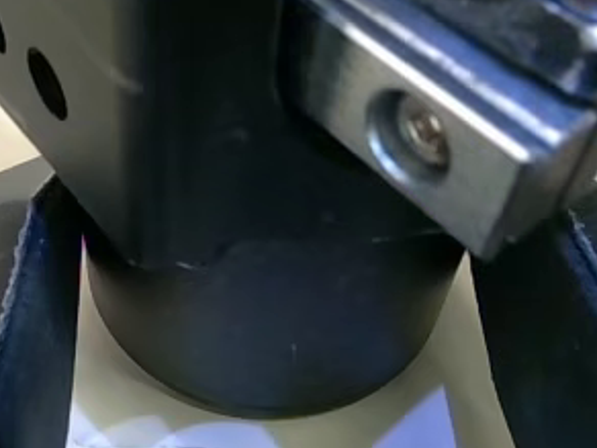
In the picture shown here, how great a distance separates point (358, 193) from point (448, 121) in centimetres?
1.7

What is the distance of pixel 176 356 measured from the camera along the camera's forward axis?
8.6 centimetres

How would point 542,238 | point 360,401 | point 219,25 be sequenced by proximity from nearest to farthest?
point 219,25, point 542,238, point 360,401

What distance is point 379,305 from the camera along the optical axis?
82 mm

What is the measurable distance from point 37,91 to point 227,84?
0.67 inches

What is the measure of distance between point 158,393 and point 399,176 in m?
0.05

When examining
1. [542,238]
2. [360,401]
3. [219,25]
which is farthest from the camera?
[360,401]

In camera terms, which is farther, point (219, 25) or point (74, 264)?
point (74, 264)

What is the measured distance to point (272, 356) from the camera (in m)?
0.08

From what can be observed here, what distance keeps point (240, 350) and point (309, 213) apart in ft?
0.07

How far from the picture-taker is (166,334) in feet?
0.27

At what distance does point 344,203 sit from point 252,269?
0.01m

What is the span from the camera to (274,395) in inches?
3.52

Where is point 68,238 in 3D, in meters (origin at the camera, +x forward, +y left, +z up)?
(0.080, 0.023, -0.001)

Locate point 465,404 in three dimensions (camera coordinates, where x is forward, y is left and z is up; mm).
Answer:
(101, -19, -21)

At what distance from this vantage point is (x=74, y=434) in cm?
9.3

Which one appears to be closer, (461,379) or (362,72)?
(362,72)

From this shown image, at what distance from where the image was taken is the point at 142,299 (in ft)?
0.27

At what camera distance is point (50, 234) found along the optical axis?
73 millimetres

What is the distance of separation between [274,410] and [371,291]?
0.02 meters

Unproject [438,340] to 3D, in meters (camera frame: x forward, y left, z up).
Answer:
(0.105, -0.017, -0.014)

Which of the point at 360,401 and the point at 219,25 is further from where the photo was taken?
the point at 360,401

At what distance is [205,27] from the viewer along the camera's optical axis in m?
0.05
